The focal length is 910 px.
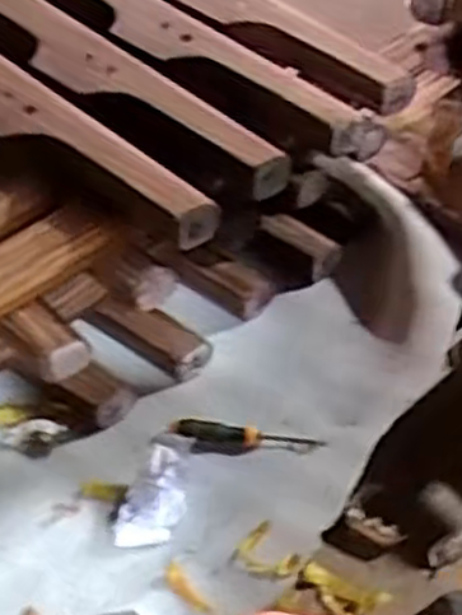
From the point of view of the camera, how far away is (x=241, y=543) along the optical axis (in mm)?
738

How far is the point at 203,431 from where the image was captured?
0.820m

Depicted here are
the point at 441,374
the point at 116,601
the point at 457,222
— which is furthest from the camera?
the point at 457,222

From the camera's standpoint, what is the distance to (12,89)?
91.1 cm

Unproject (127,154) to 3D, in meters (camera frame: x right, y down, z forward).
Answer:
(-0.089, -0.132, 0.821)

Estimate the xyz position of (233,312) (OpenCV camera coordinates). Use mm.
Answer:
(3, 6, 935)

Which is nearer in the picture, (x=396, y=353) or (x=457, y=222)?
(x=396, y=353)

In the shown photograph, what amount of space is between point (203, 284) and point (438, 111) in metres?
0.450

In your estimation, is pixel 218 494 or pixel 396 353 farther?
pixel 396 353

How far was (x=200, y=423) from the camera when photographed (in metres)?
0.824

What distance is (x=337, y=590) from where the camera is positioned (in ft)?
2.921

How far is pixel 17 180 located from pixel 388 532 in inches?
20.10

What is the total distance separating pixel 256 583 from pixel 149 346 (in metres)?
0.271

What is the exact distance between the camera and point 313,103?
2.897ft

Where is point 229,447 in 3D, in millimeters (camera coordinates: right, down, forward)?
(-1, 127, 817)

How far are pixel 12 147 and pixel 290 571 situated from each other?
0.461 meters

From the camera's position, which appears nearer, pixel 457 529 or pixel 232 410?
pixel 232 410

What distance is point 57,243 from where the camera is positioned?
0.803 metres

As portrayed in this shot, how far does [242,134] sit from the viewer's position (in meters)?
0.847

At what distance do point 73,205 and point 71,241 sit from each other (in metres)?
0.091

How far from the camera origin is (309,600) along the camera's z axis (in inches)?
34.92

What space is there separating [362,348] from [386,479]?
0.507ft

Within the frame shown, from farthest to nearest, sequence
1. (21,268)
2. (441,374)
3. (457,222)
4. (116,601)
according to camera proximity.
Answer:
(457,222)
(441,374)
(21,268)
(116,601)
